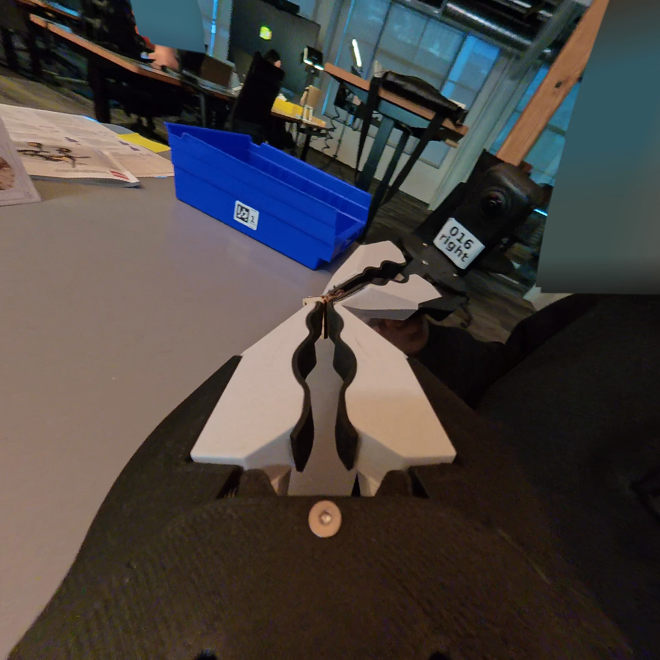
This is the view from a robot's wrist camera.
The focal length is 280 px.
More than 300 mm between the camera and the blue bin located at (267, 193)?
Yes

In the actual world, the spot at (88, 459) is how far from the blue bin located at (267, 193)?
It's about 359 mm.

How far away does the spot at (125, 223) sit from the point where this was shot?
Roughly 353 mm from the viewpoint.

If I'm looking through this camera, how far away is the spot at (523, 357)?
It's 342 mm away.

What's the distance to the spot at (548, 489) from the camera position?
It's 174 mm away.

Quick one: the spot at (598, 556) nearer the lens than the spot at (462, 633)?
No

